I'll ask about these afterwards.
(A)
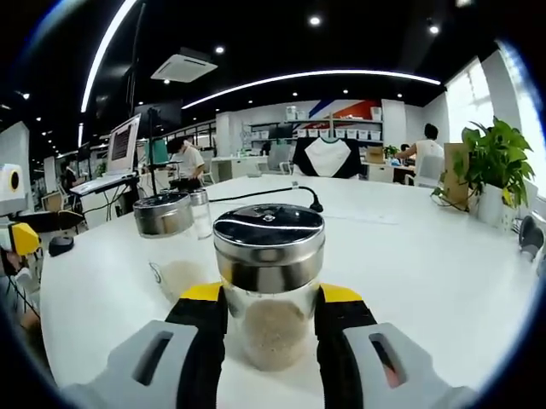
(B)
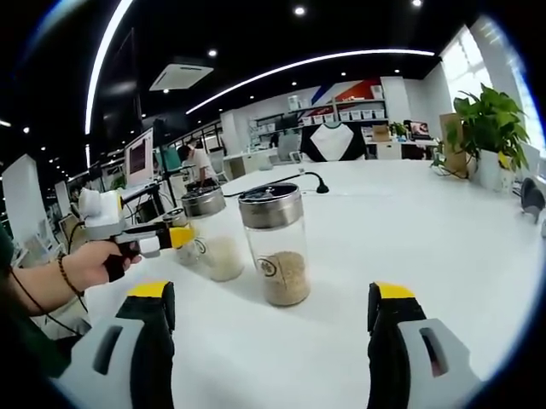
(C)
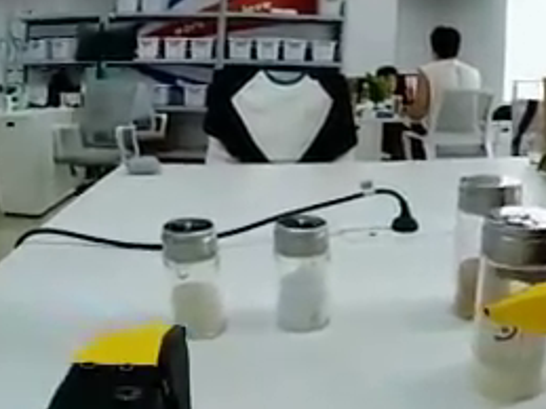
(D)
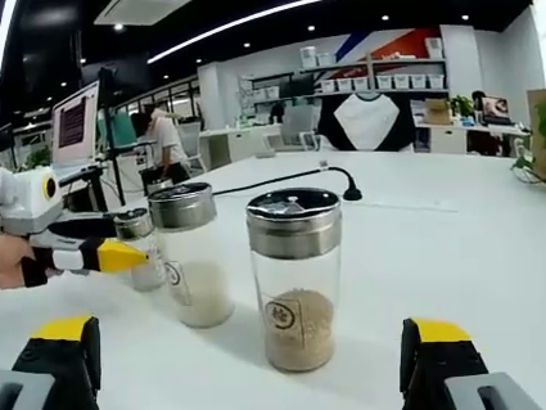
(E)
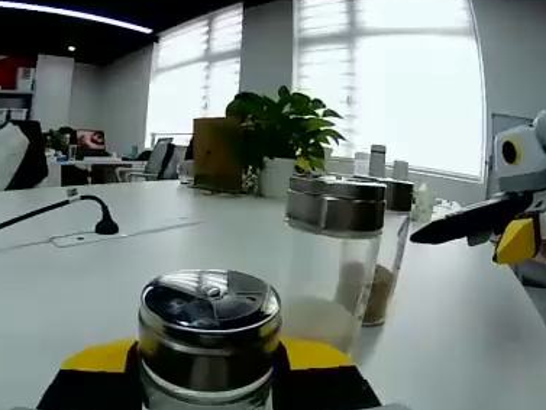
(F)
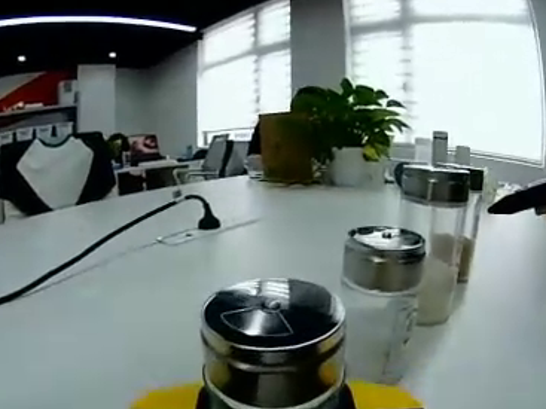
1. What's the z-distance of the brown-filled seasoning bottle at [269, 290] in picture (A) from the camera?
Roughly 0.2 ft.
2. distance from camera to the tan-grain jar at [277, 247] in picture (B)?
Roughly 0.5 ft.
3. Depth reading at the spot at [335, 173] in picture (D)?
Roughly 2.3 ft.
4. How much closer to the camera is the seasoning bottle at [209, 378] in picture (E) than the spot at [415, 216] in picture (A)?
1.0 ft.
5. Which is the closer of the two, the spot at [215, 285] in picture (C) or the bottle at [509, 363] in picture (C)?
The bottle at [509, 363] in picture (C).
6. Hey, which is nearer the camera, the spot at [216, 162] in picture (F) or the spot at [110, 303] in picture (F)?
The spot at [110, 303] in picture (F).
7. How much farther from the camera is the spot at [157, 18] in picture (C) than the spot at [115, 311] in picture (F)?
15.2 ft.
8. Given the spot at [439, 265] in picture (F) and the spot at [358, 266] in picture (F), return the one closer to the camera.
The spot at [358, 266] in picture (F).
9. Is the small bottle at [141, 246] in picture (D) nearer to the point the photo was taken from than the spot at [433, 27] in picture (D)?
Yes.
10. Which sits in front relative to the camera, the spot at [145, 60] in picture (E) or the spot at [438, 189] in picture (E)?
The spot at [438, 189] in picture (E).
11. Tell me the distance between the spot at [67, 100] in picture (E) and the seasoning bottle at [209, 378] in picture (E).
Roughly 17.3 ft.
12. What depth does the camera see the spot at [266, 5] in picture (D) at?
Roughly 10.9 ft.
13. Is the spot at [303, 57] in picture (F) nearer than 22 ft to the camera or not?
Yes.
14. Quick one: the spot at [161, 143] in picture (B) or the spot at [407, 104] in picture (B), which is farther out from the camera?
The spot at [407, 104] in picture (B).
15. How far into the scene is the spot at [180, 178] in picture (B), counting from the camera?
Roughly 6.9 ft.
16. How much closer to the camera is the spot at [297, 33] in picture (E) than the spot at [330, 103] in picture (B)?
5.2 ft.
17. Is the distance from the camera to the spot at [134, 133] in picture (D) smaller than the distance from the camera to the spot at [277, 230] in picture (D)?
No.
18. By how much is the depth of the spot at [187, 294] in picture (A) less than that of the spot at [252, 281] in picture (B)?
0.4 ft.
